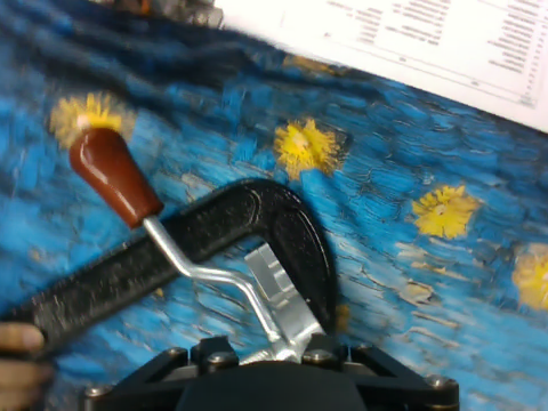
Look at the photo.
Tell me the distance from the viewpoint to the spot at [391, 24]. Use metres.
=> 0.411 metres.
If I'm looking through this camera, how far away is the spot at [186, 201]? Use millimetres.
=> 400 millimetres.
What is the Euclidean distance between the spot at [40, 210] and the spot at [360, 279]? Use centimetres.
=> 25.0 centimetres.
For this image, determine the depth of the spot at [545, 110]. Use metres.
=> 0.414 metres.
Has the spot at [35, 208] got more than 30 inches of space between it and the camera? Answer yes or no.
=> No.
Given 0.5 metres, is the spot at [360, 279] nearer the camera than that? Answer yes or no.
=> Yes.
